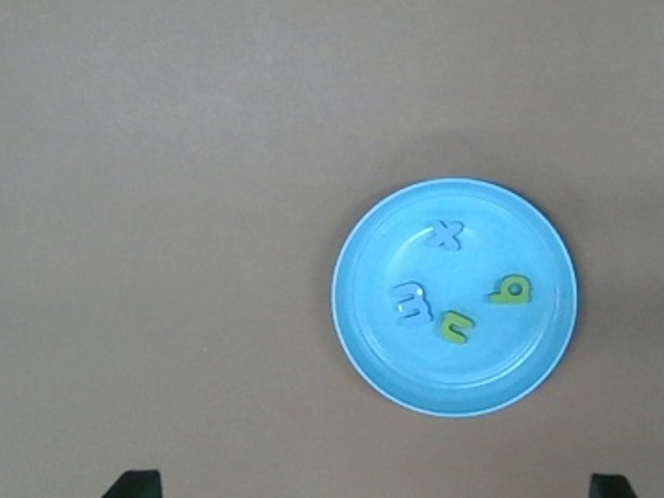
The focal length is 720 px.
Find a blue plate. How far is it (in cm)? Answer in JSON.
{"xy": [454, 281], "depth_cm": 60.7}
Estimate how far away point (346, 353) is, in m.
0.628
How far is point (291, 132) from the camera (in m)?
0.600
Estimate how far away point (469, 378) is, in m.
0.616
